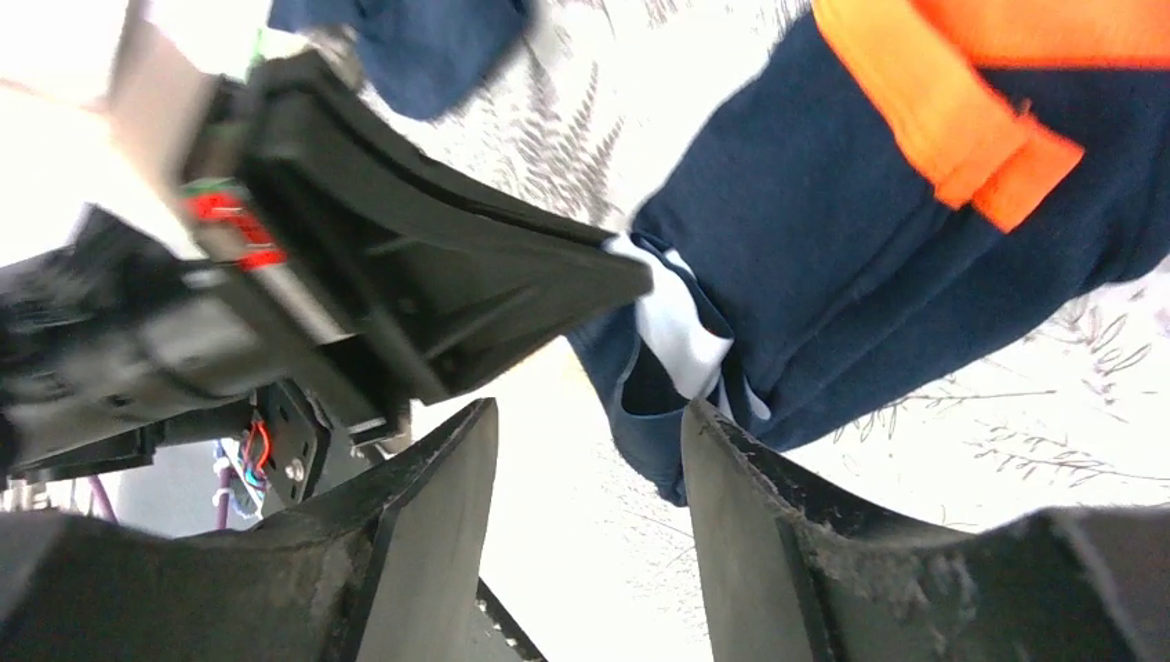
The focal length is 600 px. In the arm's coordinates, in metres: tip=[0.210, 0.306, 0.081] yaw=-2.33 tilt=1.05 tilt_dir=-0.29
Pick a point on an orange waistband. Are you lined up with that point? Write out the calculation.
Orange waistband: at (912, 44)
Where the gripper would land if lowered vertically: (657, 401)
Offset right in the image ≈ 0.067 m
Offset up in the image ≈ 0.085 m
Image right, in the arm's axes = (cos(yaw), sin(yaw)) = (cos(-2.33), sin(-2.33)) = (-0.688, -0.725)
Image up, in the arm's axes = (-sin(yaw), cos(yaw)) = (0.725, -0.688)
Move = offset right * image right + offset up * image up = 0.067 * (-0.688, -0.725) + 0.085 * (0.725, -0.688) = (0.016, -0.107) m
New position = tip + move = (0.210, 0.306) + (0.016, -0.107) = (0.226, 0.199) m
Length of the move = sqrt(0.016^2 + (-0.107)^2) = 0.108 m
Lined up (within 0.02 m)? 0.108 >= 0.02, so no
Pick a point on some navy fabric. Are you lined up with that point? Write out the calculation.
Navy fabric: at (432, 42)
Where the gripper would land if lowered vertically: (657, 401)
Offset right in the image ≈ -0.141 m
Offset up in the image ≈ 0.162 m
Image right, in the arm's axes = (cos(yaw), sin(yaw)) = (cos(-2.33), sin(-2.33)) = (-0.688, -0.725)
Image up, in the arm's axes = (-sin(yaw), cos(yaw)) = (0.725, -0.688)
Move = offset right * image right + offset up * image up = -0.141 * (-0.688, -0.725) + 0.162 * (0.725, -0.688) = (0.214, -0.009) m
New position = tip + move = (0.210, 0.306) + (0.214, -0.009) = (0.424, 0.297) m
Length of the move = sqrt(0.214^2 + (-0.009)^2) = 0.214 m
Lined up (within 0.02 m)? 0.214 >= 0.02, so no
